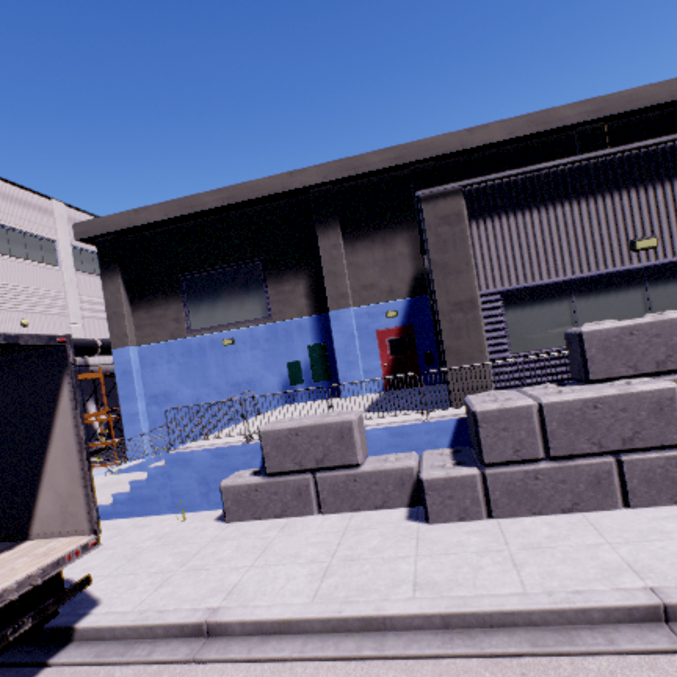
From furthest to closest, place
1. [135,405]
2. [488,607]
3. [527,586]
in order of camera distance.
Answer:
1. [135,405]
2. [527,586]
3. [488,607]

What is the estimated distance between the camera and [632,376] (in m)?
8.70

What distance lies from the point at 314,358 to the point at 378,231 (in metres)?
5.71

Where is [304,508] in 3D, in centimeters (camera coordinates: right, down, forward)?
(-68, 333, 960)

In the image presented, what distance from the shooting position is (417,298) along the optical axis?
19929 millimetres

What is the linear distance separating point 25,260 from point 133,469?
1536cm

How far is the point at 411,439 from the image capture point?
10269mm

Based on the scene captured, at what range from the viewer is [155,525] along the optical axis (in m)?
10.4

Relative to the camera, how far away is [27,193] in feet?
90.8

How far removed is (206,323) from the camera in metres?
21.9

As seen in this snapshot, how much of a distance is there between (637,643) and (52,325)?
30.1m

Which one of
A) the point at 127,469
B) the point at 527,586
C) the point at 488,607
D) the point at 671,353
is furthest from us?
the point at 127,469

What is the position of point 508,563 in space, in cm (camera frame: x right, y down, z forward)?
(216, 290, 640)

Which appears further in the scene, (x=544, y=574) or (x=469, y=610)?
(x=544, y=574)

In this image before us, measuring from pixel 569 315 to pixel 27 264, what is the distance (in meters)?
27.0

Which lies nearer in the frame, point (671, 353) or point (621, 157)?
point (671, 353)

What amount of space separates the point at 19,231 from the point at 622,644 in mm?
30835

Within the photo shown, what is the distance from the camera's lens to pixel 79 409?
21.4ft

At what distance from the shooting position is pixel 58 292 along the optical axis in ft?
94.2

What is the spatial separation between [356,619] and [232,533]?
4222 mm

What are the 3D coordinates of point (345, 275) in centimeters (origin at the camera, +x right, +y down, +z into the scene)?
(23, -249, 2023)

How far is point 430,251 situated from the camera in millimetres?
11767
